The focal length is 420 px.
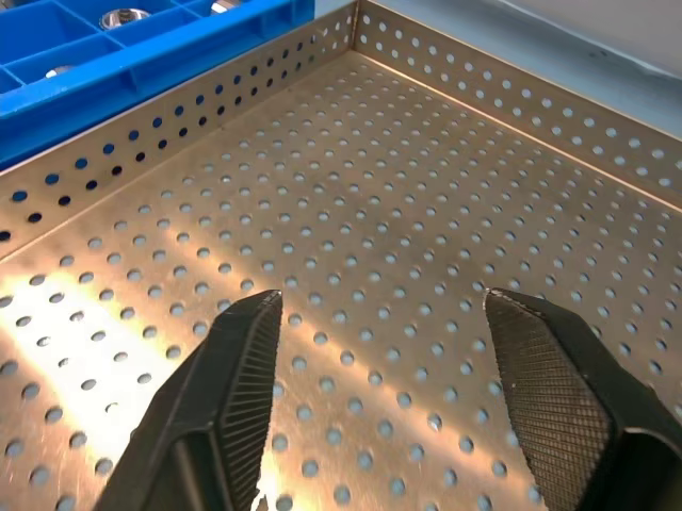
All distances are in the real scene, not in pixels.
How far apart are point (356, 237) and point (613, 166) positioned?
0.205m

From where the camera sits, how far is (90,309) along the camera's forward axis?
198 millimetres

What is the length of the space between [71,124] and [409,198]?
0.648 feet

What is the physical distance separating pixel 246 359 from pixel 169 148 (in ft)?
0.743

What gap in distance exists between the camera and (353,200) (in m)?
0.261

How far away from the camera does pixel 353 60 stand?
0.360 metres

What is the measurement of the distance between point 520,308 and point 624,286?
0.202m

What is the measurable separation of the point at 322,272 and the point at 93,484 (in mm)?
134

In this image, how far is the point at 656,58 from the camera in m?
0.389

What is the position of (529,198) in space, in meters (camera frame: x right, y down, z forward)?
(0.131, -0.037, 0.278)

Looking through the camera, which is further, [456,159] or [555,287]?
[456,159]

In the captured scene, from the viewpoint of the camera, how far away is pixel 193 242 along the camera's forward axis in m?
0.228

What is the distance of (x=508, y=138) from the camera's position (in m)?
0.317

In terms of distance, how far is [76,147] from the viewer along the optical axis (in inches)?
8.32

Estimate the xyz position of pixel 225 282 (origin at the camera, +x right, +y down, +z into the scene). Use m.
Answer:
(-0.055, 0.015, 0.215)

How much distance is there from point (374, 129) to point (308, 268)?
0.135 metres

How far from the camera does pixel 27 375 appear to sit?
0.579ft

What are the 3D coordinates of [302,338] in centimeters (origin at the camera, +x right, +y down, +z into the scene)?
(-1.5, 4.1, 20.2)

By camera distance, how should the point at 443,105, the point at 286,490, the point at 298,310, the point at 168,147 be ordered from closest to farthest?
the point at 286,490 → the point at 298,310 → the point at 168,147 → the point at 443,105

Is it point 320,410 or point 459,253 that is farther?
point 459,253

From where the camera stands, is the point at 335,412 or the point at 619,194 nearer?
the point at 335,412

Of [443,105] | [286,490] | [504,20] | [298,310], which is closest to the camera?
[286,490]

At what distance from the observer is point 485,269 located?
23.9cm
